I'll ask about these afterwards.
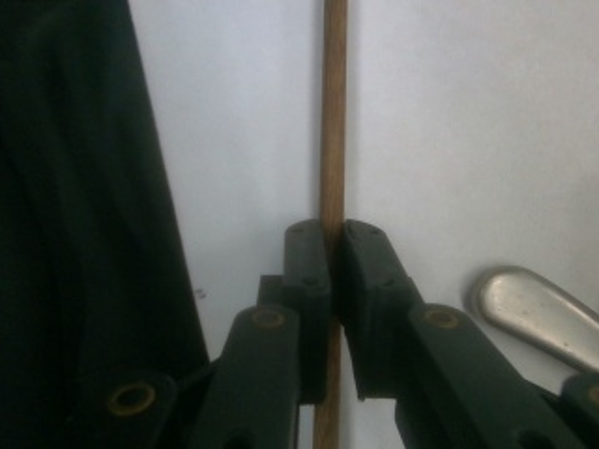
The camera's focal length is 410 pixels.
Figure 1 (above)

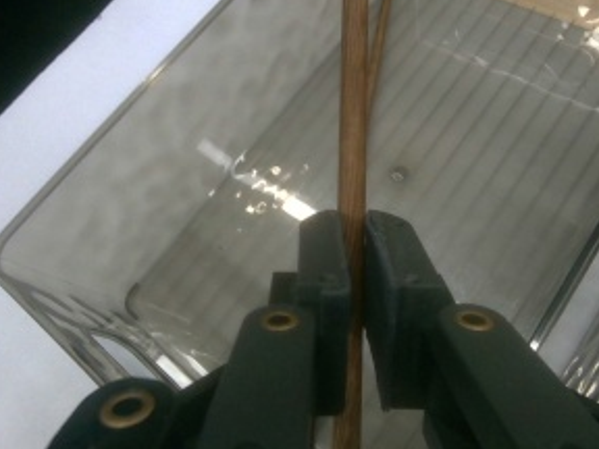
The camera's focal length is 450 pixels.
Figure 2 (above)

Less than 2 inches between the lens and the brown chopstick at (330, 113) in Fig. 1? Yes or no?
no
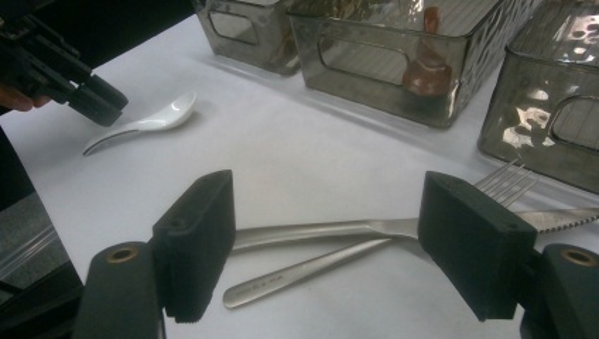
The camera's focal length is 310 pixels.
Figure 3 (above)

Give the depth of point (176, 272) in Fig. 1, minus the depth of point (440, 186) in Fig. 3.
1.1 inches
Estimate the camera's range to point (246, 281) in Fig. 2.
8.2 inches
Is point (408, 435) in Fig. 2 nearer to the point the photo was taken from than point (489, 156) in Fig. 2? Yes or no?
yes
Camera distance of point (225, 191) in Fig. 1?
4.5 inches
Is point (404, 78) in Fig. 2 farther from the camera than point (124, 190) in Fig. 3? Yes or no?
no
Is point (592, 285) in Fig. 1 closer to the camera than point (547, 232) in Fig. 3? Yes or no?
yes
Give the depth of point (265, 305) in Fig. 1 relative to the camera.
2.8 inches
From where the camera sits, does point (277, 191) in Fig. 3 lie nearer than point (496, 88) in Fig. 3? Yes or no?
no
